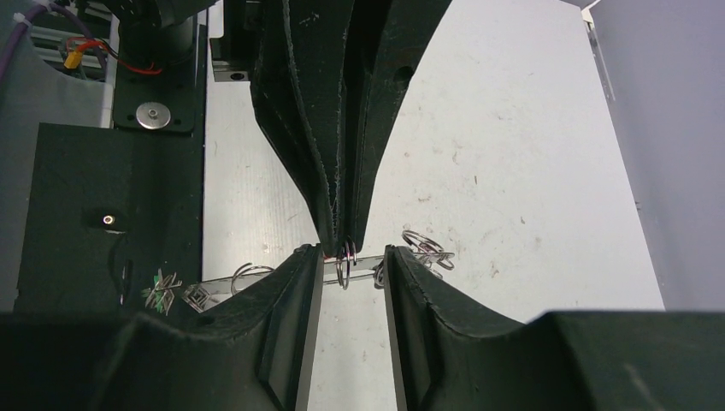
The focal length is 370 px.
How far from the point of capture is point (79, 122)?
33.4 centimetres

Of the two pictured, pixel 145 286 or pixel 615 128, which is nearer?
pixel 145 286

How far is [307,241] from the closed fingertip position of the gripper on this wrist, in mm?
248

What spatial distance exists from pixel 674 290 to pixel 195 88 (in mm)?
792

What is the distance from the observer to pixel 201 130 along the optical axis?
1.235 ft

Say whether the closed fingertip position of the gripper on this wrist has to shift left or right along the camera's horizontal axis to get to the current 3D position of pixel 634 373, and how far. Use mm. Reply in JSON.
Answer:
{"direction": "right", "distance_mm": 26}

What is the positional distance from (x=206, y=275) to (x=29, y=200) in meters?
0.153

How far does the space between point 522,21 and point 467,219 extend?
0.415 metres

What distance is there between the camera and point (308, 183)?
0.537 feet

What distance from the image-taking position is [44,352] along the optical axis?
3.2cm

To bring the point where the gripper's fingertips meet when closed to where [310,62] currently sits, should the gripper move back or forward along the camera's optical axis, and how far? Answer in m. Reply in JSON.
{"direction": "back", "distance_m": 0.037}

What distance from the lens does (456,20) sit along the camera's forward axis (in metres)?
0.588

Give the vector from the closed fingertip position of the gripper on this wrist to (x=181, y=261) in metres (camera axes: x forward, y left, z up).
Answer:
(0.188, 0.159, -0.033)

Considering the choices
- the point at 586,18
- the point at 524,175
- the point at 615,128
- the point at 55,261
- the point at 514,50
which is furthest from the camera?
the point at 586,18

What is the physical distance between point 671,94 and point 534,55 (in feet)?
0.811

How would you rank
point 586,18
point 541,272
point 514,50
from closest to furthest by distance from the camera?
point 541,272, point 514,50, point 586,18

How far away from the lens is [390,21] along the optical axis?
0.112 m

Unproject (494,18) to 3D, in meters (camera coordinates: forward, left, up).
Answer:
(0.627, -0.230, 0.318)

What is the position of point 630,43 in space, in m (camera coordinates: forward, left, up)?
(0.705, -0.521, 0.311)

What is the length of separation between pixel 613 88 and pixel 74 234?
0.892m

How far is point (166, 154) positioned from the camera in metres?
0.356

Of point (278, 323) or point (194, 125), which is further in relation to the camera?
point (194, 125)

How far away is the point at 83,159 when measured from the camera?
1.066ft

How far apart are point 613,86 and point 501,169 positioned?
1.322ft

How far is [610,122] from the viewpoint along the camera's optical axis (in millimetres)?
686

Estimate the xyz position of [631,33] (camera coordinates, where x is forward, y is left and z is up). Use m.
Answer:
(0.703, -0.521, 0.328)

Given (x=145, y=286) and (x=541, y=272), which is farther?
(x=541, y=272)
